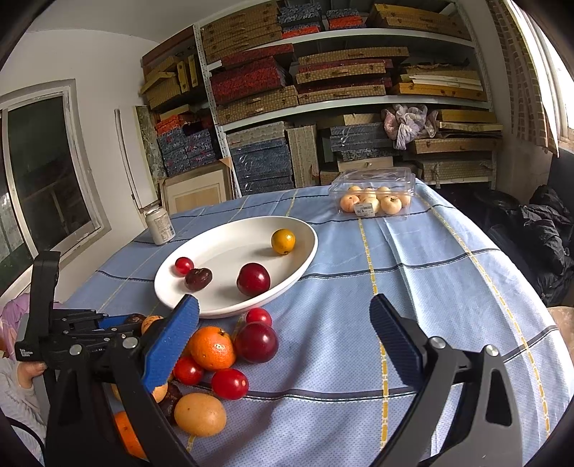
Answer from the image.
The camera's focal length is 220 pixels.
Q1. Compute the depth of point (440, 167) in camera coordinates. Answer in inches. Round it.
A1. 40 in

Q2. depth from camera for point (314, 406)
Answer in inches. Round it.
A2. 5 in

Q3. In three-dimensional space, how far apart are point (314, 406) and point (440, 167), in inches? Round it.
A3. 54 in

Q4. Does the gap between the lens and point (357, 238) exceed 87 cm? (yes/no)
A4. no

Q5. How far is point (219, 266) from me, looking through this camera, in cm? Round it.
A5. 35 cm

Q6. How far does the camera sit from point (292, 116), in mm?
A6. 1289 mm

